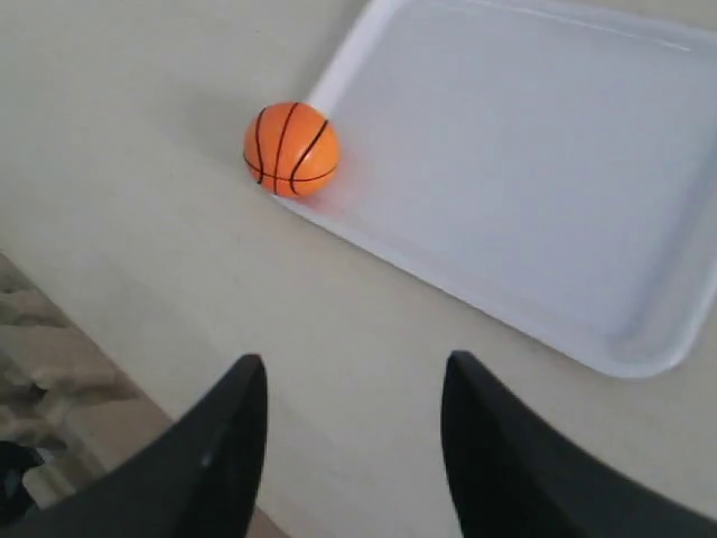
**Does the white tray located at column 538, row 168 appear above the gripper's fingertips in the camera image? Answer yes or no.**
Yes.

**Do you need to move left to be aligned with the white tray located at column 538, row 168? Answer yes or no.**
No.

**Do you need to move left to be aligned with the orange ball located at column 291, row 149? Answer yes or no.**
Yes.

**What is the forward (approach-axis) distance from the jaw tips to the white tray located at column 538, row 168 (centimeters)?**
21.8 cm.

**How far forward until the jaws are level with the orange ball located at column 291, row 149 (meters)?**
0.216 m.

